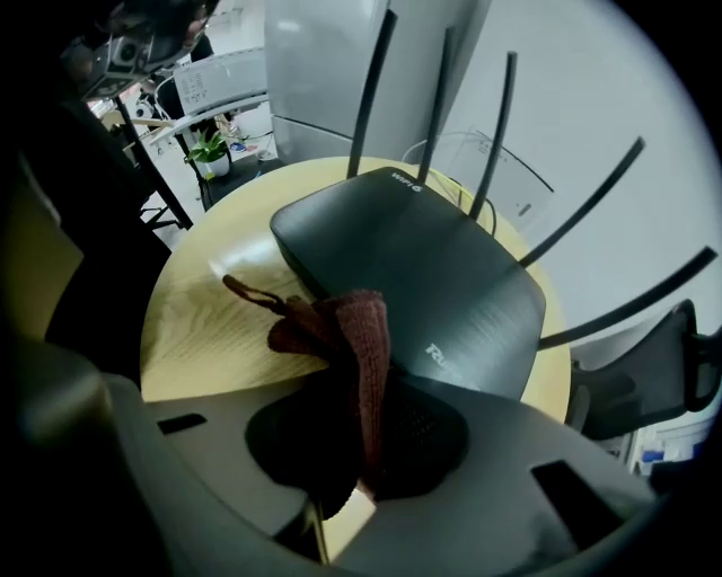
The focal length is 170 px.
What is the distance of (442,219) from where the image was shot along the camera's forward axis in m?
0.15

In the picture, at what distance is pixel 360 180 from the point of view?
0.16 meters

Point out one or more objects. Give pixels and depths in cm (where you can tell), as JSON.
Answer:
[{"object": "round table", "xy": [191, 321]}, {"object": "black router", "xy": [429, 265], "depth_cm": 12.7}]

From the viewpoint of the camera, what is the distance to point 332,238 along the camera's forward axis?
126 mm

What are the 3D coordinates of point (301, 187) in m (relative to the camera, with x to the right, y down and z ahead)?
(-0.088, -0.143, 0.222)

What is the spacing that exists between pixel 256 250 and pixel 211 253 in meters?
0.06

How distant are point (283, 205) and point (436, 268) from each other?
0.20 metres

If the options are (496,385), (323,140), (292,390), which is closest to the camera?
(292,390)

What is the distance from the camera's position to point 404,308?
109 millimetres

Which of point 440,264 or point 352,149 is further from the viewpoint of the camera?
point 352,149

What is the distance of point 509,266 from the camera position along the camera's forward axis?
142mm

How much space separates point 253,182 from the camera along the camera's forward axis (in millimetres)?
213

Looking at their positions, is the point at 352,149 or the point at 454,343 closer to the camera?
the point at 454,343

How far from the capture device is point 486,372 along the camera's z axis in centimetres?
9.6

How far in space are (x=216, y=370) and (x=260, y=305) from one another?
0.07m

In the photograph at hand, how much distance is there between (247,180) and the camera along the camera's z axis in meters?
0.55

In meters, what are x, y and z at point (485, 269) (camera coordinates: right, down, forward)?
(0.113, -0.014, 0.135)

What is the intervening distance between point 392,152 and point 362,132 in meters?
0.57
